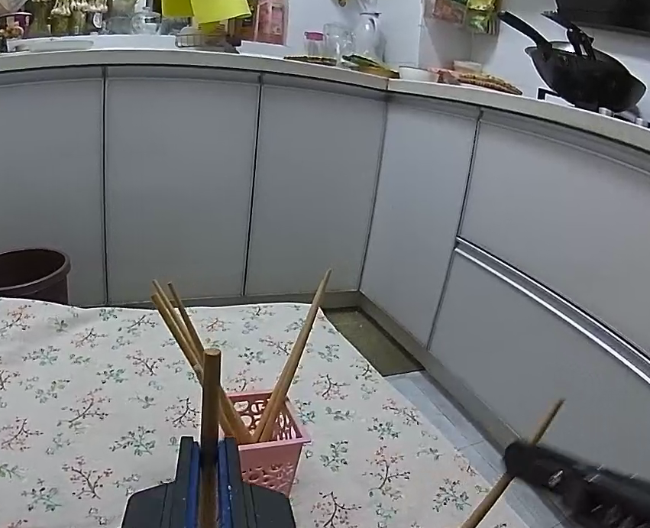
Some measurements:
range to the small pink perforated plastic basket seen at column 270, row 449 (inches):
14.1
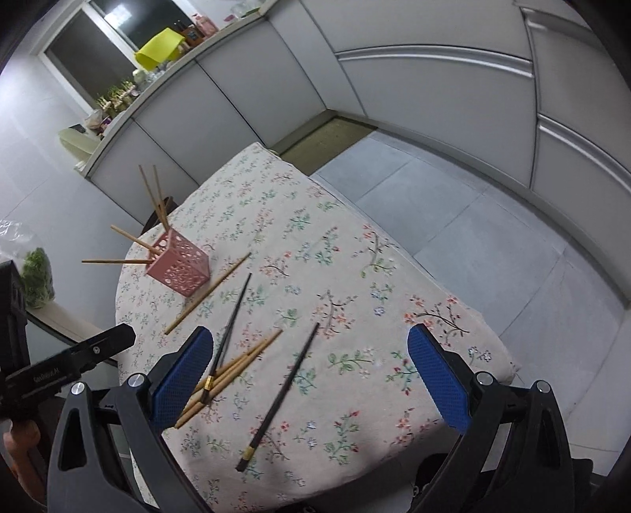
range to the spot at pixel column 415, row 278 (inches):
8.4
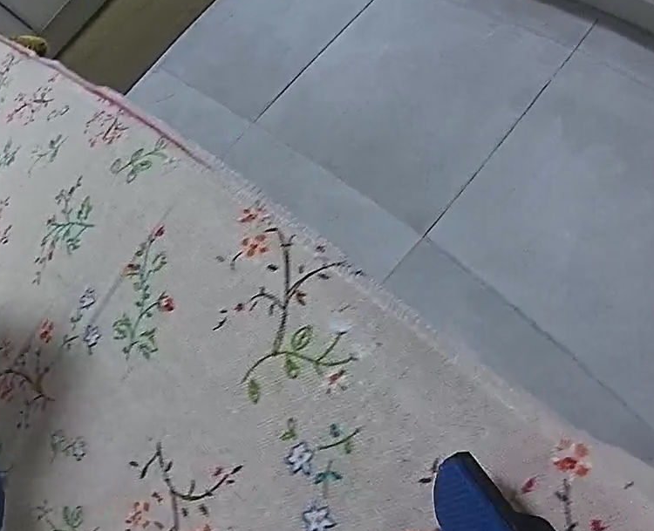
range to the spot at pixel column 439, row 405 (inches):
5.3
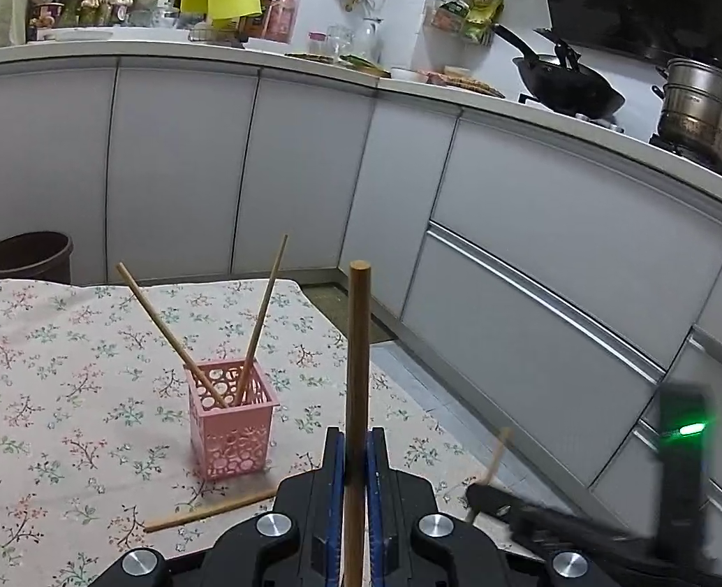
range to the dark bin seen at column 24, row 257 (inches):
32.1
